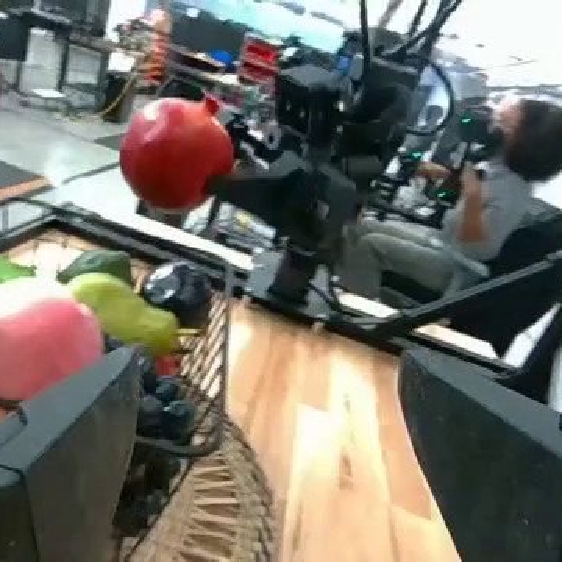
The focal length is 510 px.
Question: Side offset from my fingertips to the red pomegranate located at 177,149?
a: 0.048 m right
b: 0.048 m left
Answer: b: 0.048 m left

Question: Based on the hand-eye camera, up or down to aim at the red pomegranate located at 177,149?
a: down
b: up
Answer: b: up

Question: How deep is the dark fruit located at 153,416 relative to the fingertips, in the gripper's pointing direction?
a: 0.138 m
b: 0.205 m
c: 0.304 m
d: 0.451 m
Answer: a: 0.138 m

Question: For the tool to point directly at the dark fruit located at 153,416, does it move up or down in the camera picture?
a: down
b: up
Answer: a: down

